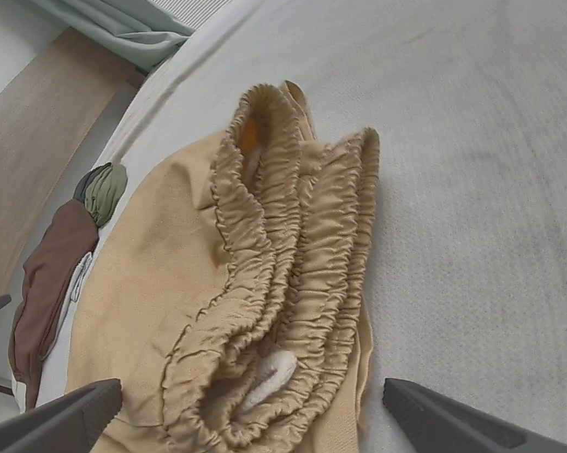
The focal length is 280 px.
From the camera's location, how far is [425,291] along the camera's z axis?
0.307 feet

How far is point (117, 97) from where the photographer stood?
1092 mm

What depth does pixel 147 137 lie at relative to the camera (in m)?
0.503

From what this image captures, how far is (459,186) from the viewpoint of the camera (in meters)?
0.102

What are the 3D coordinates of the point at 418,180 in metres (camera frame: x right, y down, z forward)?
(0.057, -0.019, 0.115)

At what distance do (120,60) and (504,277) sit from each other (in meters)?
1.580

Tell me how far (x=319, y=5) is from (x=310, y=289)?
342mm

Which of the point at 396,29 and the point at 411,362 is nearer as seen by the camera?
the point at 411,362

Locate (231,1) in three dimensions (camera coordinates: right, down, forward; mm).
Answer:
(-170, -842, 889)

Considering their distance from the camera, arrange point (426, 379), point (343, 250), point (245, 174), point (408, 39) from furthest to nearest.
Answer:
point (408, 39) → point (245, 174) → point (343, 250) → point (426, 379)

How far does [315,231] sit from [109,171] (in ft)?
1.723

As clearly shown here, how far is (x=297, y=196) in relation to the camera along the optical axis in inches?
4.87

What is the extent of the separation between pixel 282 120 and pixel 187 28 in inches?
50.20

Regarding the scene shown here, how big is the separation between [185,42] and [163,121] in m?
0.842

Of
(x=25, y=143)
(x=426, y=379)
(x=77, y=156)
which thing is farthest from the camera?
(x=77, y=156)

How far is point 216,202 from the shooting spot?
0.132 meters

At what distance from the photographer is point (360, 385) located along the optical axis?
88 millimetres

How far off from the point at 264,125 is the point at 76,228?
1.649 ft

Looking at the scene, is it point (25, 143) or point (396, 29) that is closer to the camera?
point (396, 29)

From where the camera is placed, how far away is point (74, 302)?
0.374 m

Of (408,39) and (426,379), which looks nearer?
(426,379)

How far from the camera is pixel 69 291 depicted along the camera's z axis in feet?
1.238

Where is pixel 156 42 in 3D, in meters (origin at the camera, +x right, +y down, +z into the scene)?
(-0.524, -0.801, 1.024)
